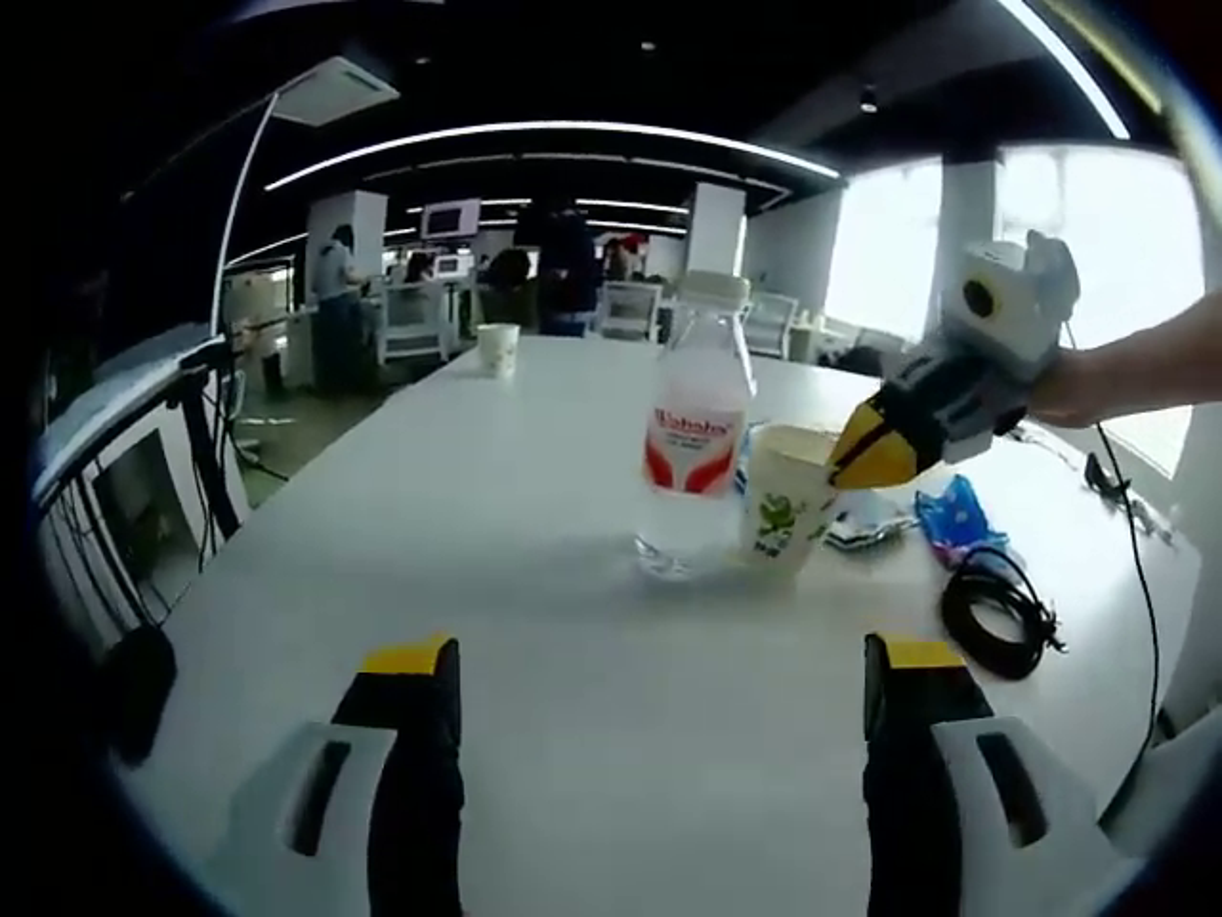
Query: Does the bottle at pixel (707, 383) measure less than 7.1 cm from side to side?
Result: Yes
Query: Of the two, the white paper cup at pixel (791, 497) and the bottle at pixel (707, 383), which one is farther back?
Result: The white paper cup
